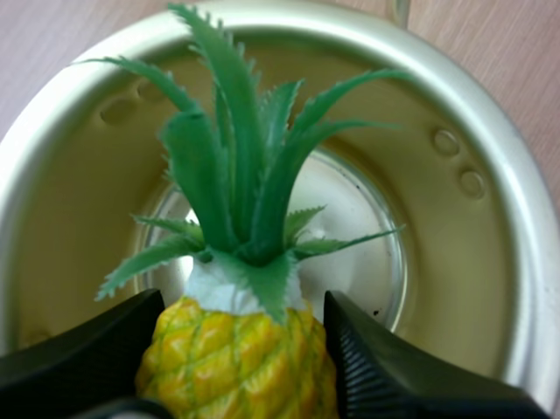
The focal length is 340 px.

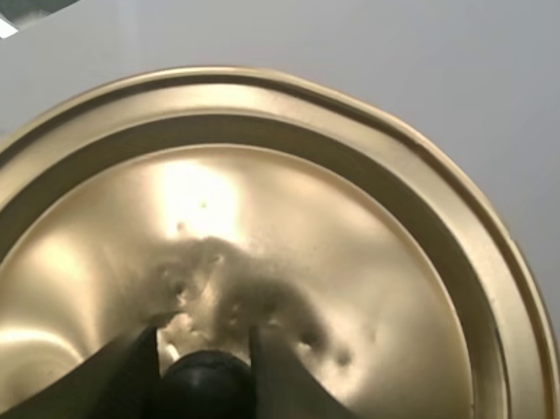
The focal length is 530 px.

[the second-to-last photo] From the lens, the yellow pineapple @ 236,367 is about 7.7 cm away.
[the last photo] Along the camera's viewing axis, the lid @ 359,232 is 14.2 cm out.
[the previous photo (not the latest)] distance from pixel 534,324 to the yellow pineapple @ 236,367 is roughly 7.5 cm
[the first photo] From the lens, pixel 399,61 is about 9.4 cm away.
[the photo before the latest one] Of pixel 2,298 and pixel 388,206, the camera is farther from pixel 388,206.
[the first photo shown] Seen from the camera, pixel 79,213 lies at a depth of 12.2 cm.
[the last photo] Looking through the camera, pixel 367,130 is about 13.5 cm away.
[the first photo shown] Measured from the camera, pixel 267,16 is 9.7 cm away.
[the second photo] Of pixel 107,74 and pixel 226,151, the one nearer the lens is pixel 226,151.
